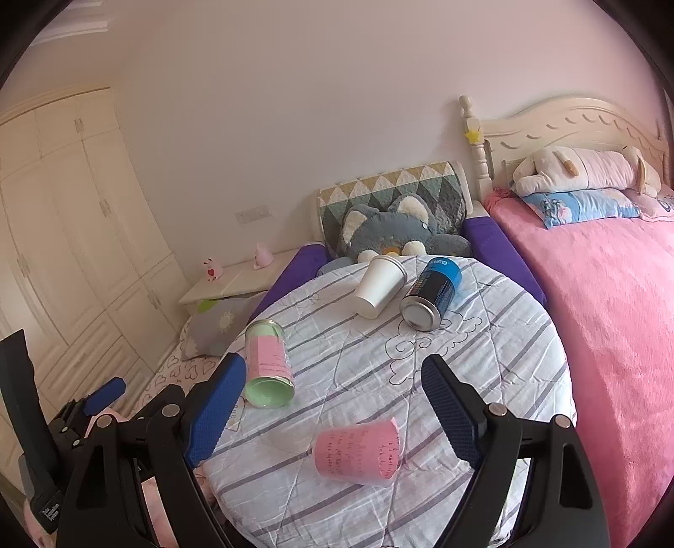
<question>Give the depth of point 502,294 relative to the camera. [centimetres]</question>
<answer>About 35.5 centimetres.</answer>
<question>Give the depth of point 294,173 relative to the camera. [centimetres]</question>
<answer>About 131.9 centimetres.</answer>
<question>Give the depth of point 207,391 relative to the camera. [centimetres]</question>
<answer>About 8.2 centimetres.</answer>
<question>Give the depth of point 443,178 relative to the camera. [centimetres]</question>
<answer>About 99.2 centimetres.</answer>
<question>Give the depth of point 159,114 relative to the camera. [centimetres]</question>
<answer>About 121.6 centimetres.</answer>
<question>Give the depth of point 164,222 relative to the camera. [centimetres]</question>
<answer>About 175.9 centimetres.</answer>
